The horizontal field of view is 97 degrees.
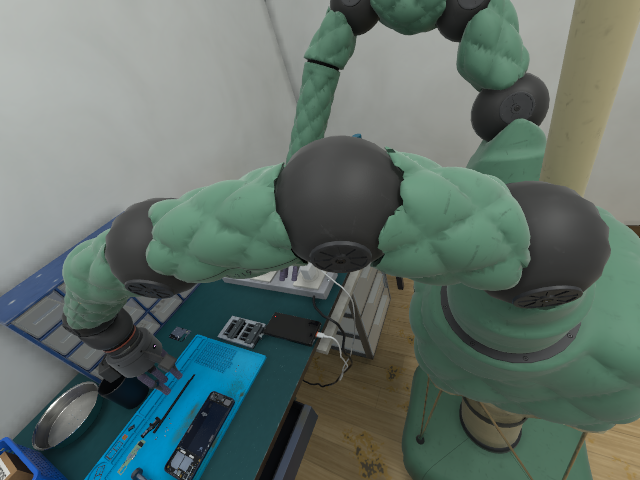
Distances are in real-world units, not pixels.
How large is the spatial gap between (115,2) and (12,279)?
2.863 ft

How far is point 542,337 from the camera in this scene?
29.1 centimetres

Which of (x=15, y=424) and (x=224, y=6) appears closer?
(x=15, y=424)

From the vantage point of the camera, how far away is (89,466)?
0.612 m

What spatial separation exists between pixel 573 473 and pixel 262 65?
1996 mm

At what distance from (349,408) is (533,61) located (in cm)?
172.1

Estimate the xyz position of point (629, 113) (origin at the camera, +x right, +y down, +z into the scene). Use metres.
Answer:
(1.329, -0.543, 1.214)

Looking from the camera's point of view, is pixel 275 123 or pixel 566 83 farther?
pixel 275 123

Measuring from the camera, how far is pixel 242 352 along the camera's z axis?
723mm

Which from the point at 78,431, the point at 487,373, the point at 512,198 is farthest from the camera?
the point at 78,431

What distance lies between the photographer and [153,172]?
1018 millimetres

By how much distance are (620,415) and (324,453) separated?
1.074 metres

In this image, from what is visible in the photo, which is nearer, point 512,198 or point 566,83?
point 512,198

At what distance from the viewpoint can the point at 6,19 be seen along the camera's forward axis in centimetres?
68.7

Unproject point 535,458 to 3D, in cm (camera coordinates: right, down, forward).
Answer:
(63.5, 64.4, 83.4)

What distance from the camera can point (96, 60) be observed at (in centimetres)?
85.1

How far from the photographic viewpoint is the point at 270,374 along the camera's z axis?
65.9cm

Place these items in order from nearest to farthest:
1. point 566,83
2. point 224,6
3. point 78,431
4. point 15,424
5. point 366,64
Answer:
1. point 566,83
2. point 78,431
3. point 15,424
4. point 224,6
5. point 366,64

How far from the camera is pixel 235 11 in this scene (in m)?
1.311

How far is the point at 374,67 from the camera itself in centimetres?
148.0

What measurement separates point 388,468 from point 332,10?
1412 millimetres

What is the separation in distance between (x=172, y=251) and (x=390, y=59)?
1581 mm

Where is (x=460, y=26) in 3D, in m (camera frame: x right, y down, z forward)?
(0.229, -0.348, 0.461)
